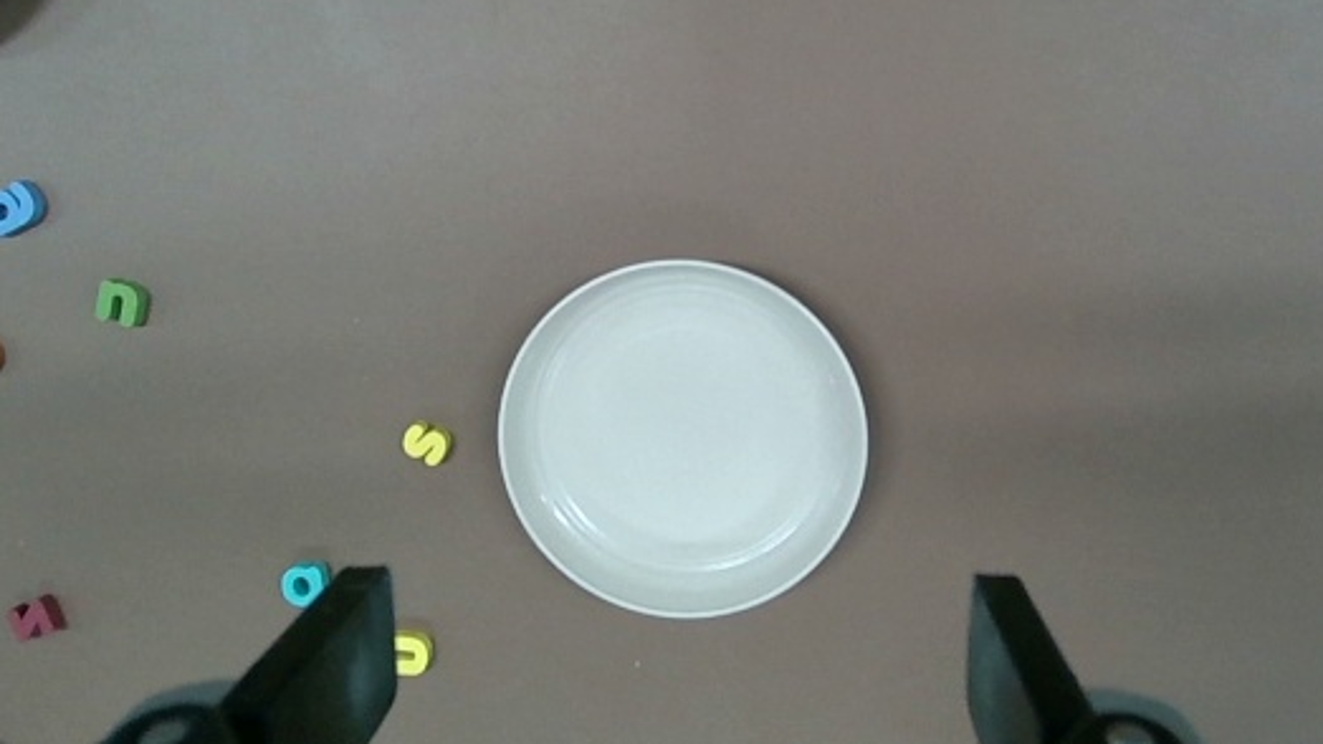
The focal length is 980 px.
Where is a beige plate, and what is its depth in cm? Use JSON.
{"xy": [681, 436], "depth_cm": 54.3}
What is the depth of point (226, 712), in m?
0.113
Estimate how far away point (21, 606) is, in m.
0.574
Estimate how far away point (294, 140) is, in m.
0.542
